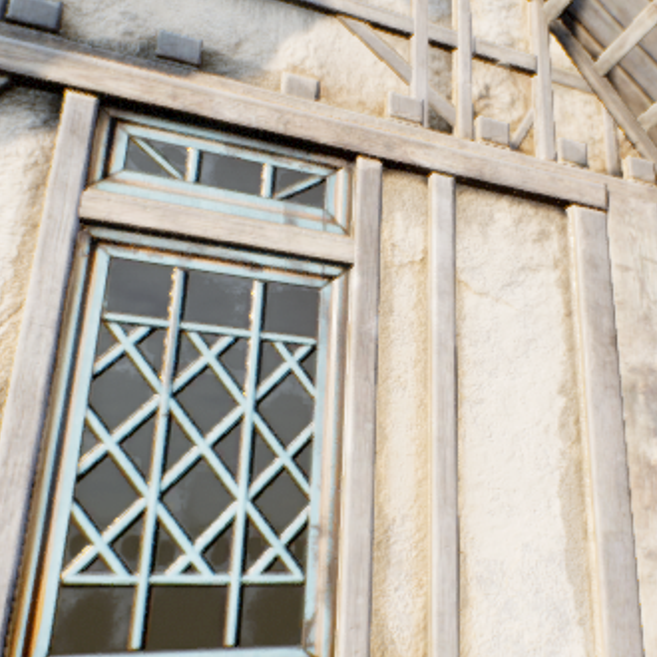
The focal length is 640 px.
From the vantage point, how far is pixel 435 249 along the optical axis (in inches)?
94.3

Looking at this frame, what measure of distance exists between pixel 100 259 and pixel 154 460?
2.15 feet

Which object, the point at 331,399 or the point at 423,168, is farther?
the point at 423,168

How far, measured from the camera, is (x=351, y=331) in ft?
7.29

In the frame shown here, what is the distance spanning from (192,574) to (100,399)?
0.58 meters

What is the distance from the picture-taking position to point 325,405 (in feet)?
7.05

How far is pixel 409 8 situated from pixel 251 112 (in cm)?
109

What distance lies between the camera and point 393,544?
208cm

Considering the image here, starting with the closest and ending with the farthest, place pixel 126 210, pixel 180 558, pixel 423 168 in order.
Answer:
pixel 180 558 < pixel 126 210 < pixel 423 168

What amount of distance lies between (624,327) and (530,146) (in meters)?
0.94

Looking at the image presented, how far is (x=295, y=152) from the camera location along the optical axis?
239cm

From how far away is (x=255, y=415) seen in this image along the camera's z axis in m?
2.08

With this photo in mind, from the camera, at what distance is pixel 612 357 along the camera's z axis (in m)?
2.49

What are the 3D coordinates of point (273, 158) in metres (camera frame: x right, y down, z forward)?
(-0.19, -0.62, 2.36)

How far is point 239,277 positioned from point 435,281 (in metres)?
0.72

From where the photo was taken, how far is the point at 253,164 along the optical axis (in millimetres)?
2327

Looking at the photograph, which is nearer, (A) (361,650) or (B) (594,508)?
(A) (361,650)

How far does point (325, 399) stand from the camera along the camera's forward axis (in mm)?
2155

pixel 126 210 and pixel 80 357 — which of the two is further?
pixel 126 210

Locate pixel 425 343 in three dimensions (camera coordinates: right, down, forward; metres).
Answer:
(0.36, 0.06, 2.32)

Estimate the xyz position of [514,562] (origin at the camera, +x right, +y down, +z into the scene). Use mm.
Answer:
(661, 824, 2177)

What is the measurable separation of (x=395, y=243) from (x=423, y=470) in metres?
0.85

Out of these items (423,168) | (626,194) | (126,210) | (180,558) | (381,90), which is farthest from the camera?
(626,194)
